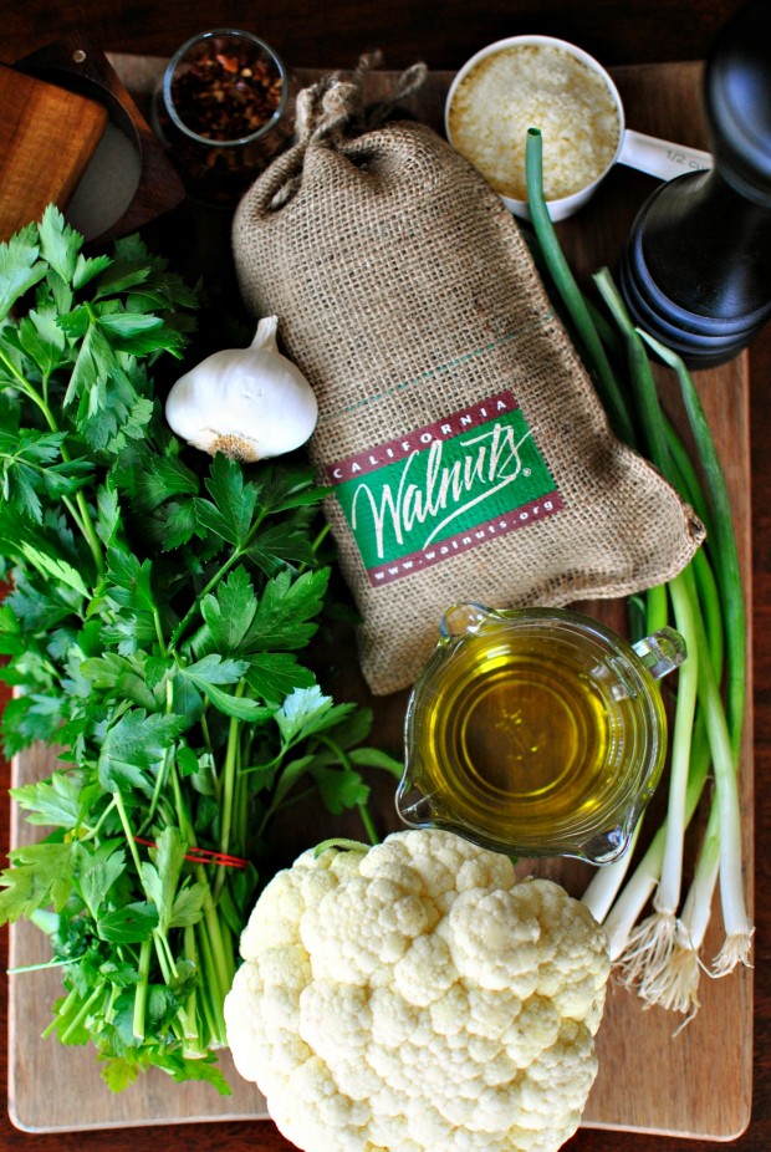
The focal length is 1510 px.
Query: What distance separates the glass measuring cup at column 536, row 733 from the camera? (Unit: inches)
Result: approx. 23 inches
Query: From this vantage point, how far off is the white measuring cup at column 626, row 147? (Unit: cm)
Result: approx. 59 centimeters
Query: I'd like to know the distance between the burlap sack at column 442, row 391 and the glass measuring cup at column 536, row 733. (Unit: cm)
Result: approx. 14 centimeters
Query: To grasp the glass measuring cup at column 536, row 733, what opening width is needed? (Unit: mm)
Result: approx. 98 millimeters
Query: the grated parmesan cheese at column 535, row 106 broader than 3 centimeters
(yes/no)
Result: yes
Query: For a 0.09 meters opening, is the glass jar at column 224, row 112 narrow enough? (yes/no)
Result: yes
